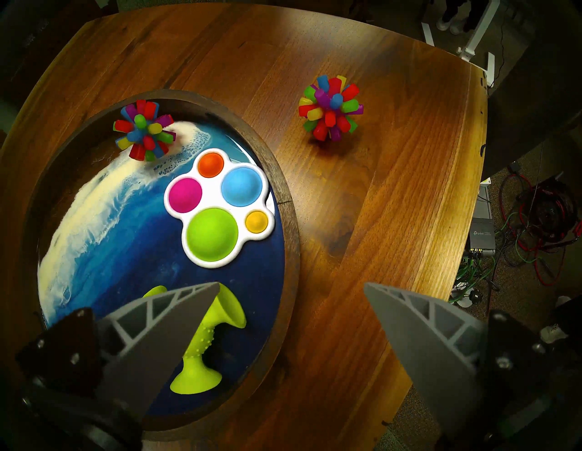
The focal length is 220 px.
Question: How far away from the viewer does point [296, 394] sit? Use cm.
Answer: Roughly 22.1 cm.

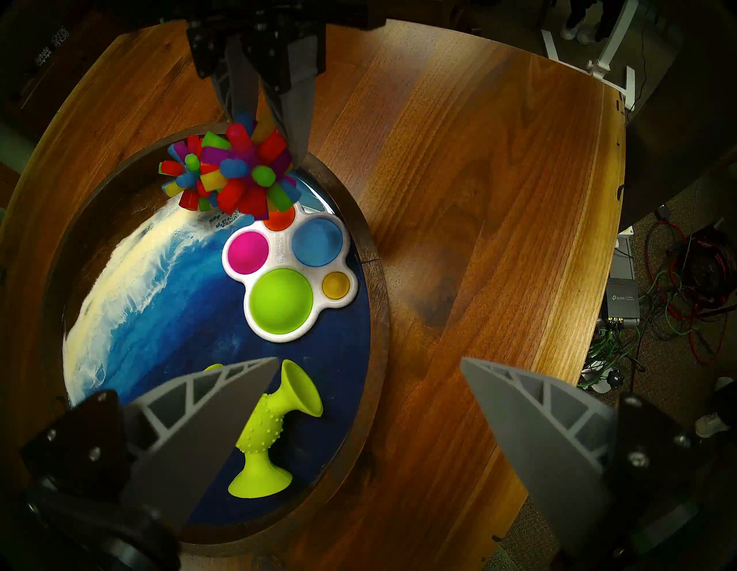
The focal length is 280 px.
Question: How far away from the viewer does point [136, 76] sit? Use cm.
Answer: Roughly 39.8 cm.

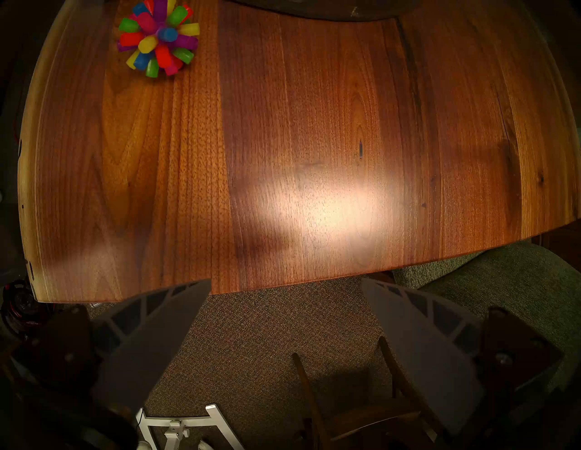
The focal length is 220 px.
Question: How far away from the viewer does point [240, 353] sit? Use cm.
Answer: Roughly 101.2 cm.

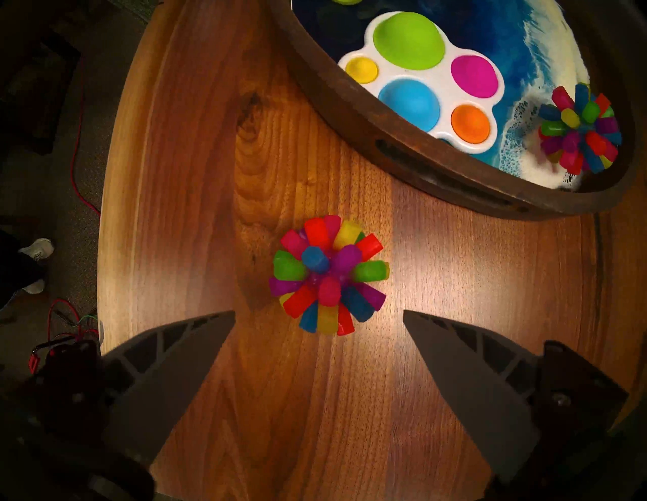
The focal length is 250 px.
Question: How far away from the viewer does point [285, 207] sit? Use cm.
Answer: Roughly 19.4 cm.

